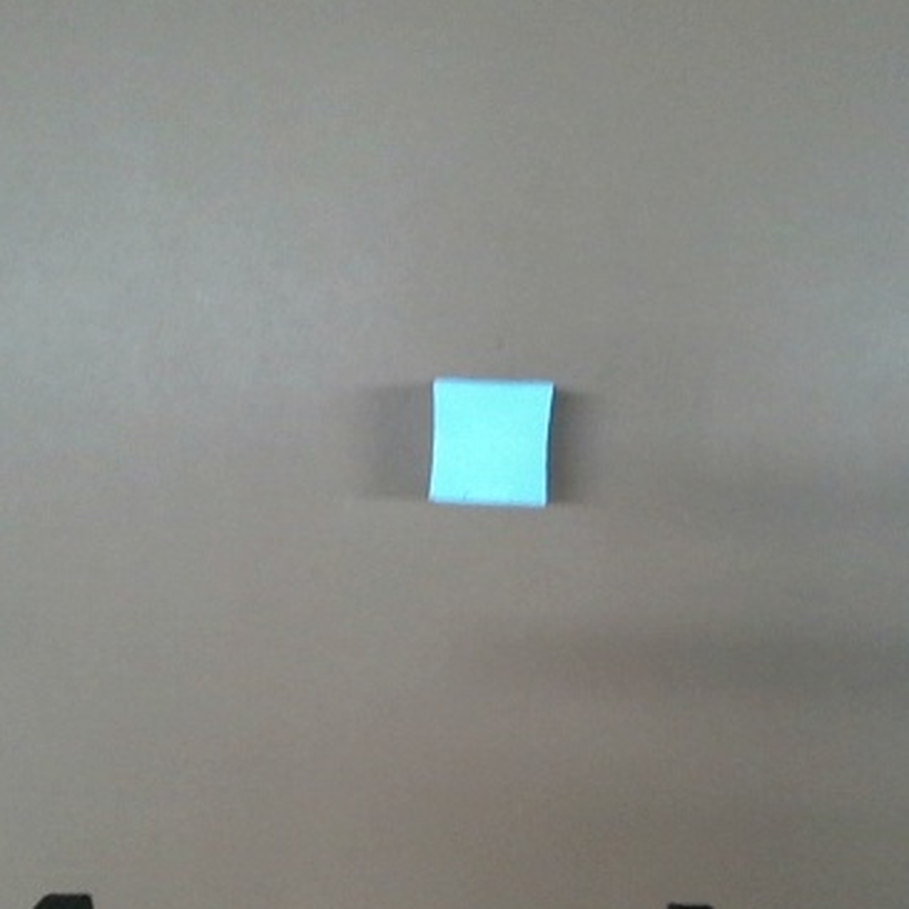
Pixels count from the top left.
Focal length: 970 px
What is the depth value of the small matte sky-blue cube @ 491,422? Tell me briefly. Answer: Roughly 19.1 in.
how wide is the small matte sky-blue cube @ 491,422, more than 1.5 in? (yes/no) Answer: Yes.
